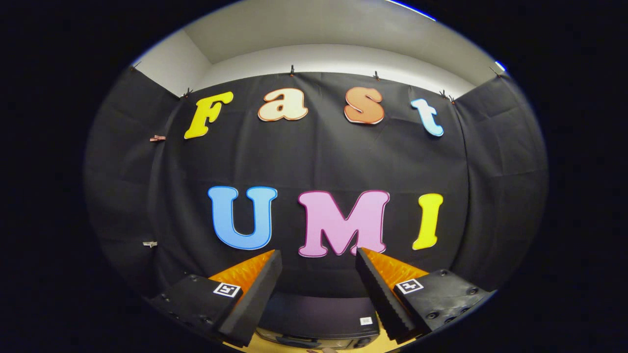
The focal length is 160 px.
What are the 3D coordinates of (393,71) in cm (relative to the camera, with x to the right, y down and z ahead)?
(51.1, -83.9, 73.3)

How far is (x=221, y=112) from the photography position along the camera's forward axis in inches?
24.89

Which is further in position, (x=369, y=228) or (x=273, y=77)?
(x=273, y=77)

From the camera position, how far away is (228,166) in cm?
58.7

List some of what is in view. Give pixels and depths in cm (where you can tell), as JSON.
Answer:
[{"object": "black cloth wall", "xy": [318, 157], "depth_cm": 58.9}, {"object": "white ceiling", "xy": [333, 34]}, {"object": "toaster oven", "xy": [318, 316]}]

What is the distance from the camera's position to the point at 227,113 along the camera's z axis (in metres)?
0.63

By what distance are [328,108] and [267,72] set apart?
569 millimetres

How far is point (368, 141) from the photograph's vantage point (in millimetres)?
600

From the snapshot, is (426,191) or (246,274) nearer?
(246,274)

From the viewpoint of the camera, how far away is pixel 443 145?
0.60 metres

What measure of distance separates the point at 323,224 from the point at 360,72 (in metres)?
0.97

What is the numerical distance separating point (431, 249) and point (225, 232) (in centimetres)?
91.7

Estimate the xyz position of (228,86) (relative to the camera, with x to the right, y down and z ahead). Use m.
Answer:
(-0.547, -0.640, 0.672)

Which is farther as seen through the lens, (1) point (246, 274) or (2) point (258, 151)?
(2) point (258, 151)

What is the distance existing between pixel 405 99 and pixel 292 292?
120.7 centimetres

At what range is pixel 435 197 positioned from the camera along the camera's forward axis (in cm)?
55.4

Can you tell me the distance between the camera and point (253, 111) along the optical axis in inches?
24.72

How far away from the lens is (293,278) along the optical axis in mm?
509
